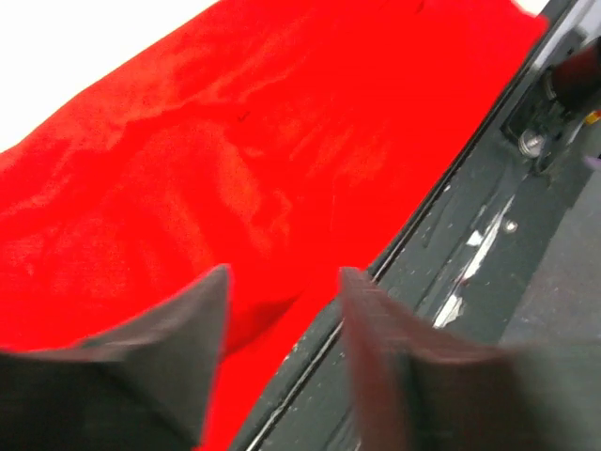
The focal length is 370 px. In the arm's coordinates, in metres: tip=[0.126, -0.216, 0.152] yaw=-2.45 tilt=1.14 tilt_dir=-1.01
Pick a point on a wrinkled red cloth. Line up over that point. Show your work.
Wrinkled red cloth: at (272, 141)
Spot straight below the gripper: (246, 296)
Error right in the image ≈ 0.017 m
Error up in the image ≈ 0.127 m
Image right, in the arm's axes = (cos(yaw), sin(yaw)) = (cos(-2.45), sin(-2.45)) = (-0.770, -0.638)
Image up, in the arm's axes = (-sin(yaw), cos(yaw)) = (0.638, -0.770)
Move = error right * image right + error up * image up = 0.017 * (-0.770, -0.638) + 0.127 * (0.638, -0.770) = (0.068, -0.109) m
Target = tip + move = (0.126, -0.216) + (0.068, -0.109) = (0.194, -0.325) m
Length of the move = sqrt(0.068^2 + (-0.109)^2) = 0.128 m
Lined up already (within 0.02 m)? 0.128 >= 0.02, so no
